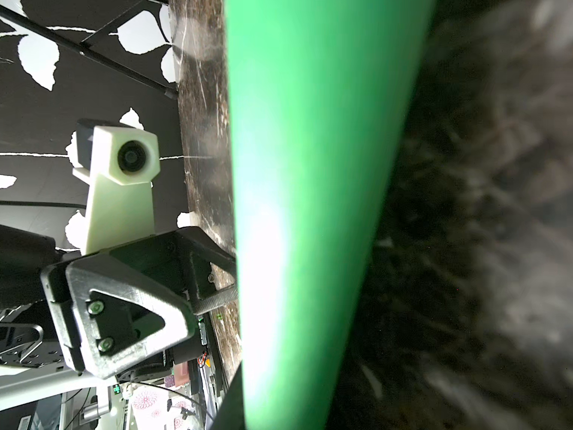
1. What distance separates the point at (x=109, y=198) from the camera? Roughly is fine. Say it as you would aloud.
fifteen centimetres
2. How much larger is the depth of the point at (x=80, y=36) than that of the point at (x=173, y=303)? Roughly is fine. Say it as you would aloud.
thirty-five centimetres
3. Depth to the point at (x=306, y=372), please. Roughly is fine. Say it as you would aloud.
six centimetres
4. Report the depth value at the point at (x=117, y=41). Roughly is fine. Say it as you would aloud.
fifty centimetres
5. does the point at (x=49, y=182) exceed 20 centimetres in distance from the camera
yes
